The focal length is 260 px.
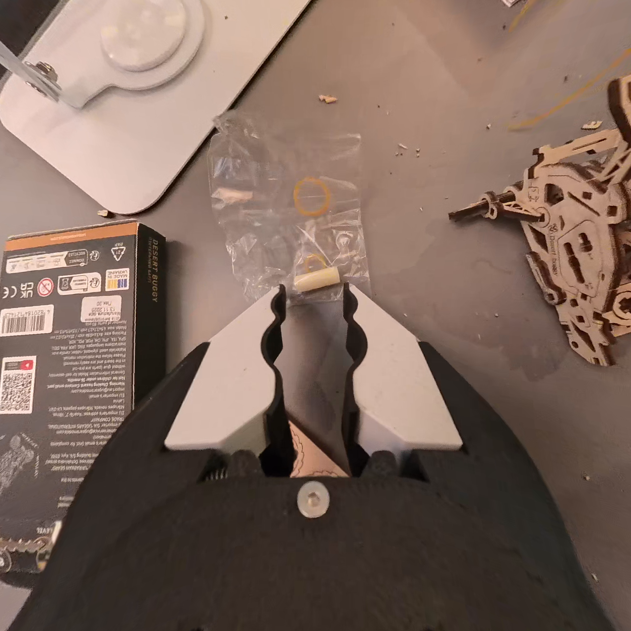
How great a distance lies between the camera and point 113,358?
5.58 inches

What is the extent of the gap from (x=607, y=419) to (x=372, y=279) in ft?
0.441

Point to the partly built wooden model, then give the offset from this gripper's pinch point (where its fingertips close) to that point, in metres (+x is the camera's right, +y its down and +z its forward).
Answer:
(573, 259), offset (0.114, -0.009, -0.034)

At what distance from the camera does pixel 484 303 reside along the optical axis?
0.473 ft

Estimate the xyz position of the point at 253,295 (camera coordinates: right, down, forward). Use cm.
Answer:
(-3.8, -1.2, 16.2)

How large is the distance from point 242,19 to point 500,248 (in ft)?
0.744

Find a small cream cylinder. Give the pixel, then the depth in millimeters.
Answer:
(315, 280), 151 millimeters

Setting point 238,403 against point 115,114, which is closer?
point 238,403

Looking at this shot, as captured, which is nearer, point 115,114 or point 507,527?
point 507,527

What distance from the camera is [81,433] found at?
139 millimetres

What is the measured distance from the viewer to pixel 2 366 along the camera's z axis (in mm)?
151

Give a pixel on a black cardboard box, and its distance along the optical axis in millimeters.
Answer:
(68, 324), 147 millimeters

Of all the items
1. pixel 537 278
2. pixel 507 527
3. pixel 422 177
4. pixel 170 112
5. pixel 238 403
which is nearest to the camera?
pixel 507 527

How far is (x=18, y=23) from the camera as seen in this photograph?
213mm

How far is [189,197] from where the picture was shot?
0.576 ft

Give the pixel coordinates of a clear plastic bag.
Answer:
[287,191]

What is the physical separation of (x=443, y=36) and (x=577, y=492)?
26.5cm

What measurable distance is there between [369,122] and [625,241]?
141 millimetres

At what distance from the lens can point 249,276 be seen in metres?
0.163

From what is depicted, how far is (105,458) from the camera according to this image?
0.060 metres

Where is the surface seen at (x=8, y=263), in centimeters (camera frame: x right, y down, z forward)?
(-18.6, -3.2, 16.0)
